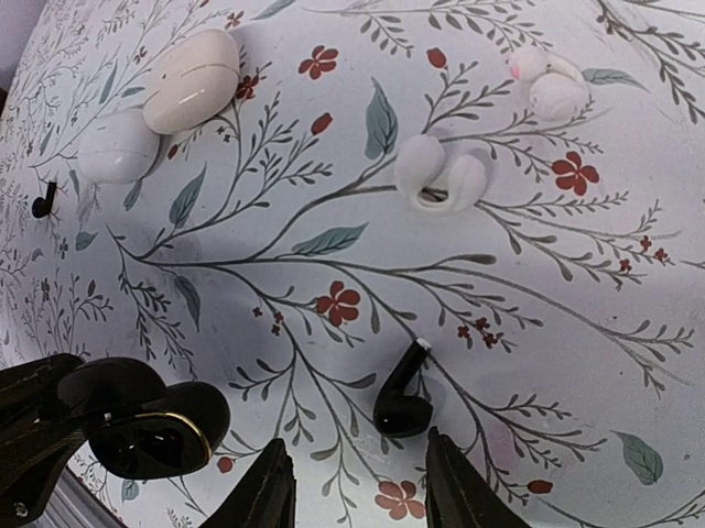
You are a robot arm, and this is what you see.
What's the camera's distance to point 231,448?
14.0 centimeters
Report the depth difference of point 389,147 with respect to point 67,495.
-8.6 centimeters
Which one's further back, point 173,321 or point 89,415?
point 173,321
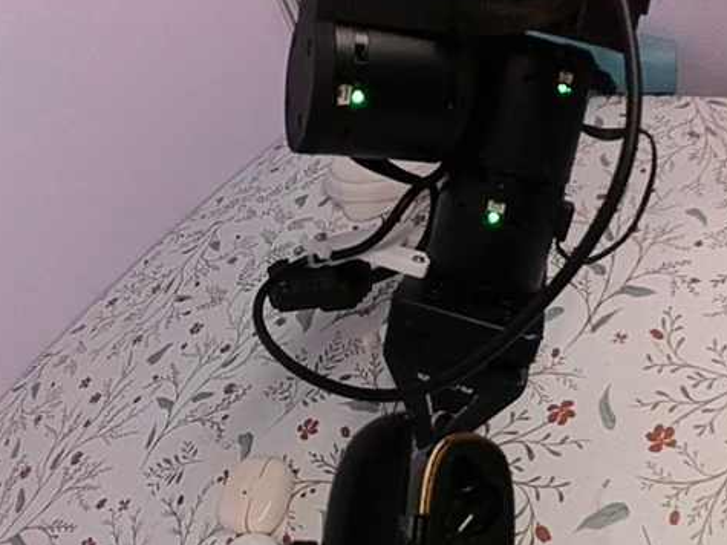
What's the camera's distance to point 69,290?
60.6 centimeters
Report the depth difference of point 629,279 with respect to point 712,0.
-13.5 centimeters
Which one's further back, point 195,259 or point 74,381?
point 195,259
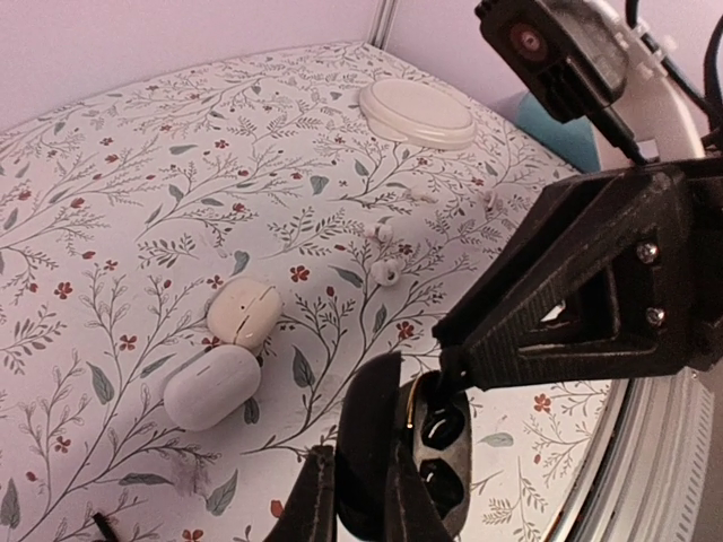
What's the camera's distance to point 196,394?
20.5 centimeters
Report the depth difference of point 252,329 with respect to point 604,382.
-5.8 centimeters
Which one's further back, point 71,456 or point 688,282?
point 71,456
